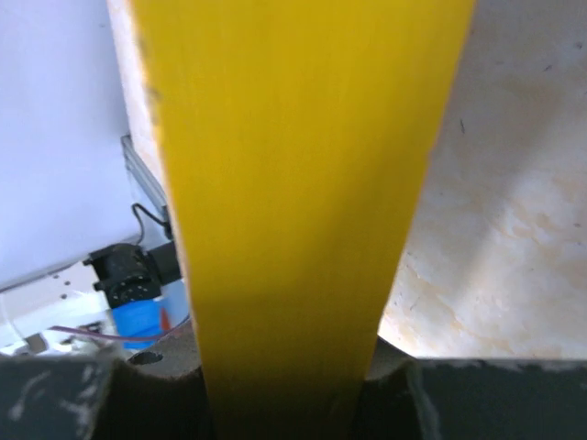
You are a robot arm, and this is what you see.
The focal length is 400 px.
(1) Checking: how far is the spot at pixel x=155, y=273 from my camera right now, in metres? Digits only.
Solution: 0.599
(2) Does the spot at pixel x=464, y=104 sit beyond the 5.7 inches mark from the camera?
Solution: Yes.
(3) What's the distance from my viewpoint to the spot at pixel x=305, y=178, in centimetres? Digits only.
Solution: 5.1
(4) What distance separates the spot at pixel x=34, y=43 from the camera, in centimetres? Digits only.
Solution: 60.4
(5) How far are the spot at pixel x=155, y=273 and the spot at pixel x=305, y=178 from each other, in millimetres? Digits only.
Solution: 593
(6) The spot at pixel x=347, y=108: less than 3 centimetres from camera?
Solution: No.
